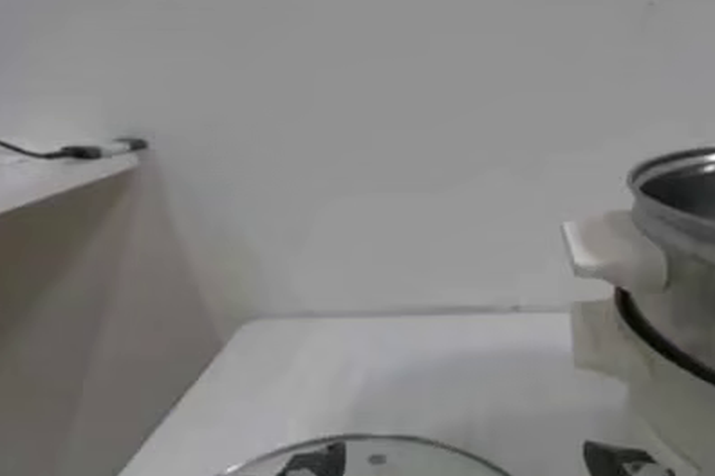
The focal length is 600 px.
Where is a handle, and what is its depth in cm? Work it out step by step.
Pixel: (612, 251)
Endpoints: (567, 251), (661, 251)
Span in the image = 661 - 567 = 94 px
True span: about 4.7 cm
Distance = focal length * true span / span in the image = 600 * 4.7 / 94 = 30.0 cm
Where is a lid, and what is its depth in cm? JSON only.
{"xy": [407, 473], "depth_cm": 44.2}
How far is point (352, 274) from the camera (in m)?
0.706
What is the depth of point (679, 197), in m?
0.387
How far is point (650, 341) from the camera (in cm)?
30.3
